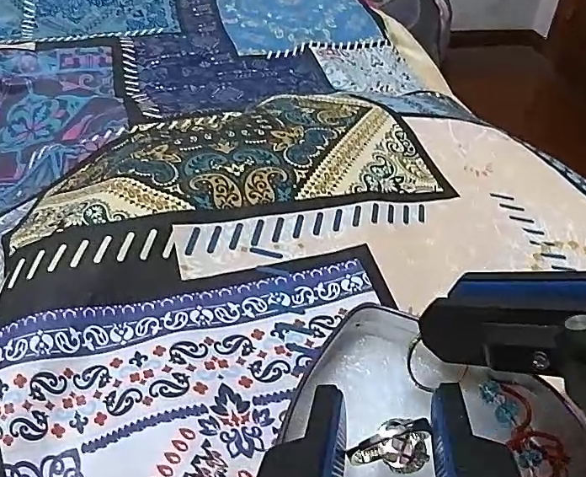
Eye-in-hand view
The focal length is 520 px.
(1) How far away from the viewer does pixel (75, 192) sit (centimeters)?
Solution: 25.6 centimetres
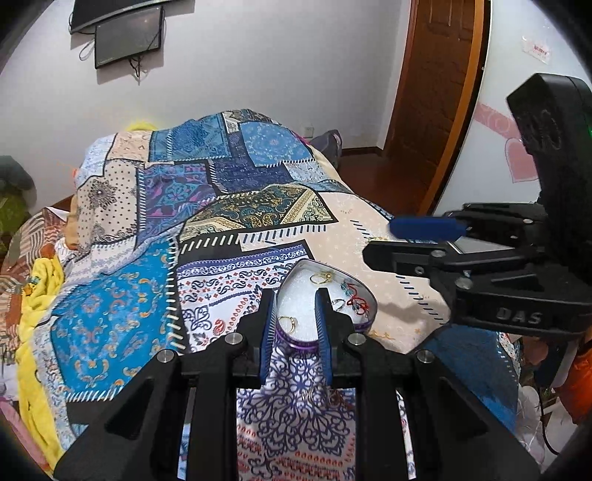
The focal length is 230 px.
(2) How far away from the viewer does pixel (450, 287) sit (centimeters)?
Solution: 7.5 centimetres
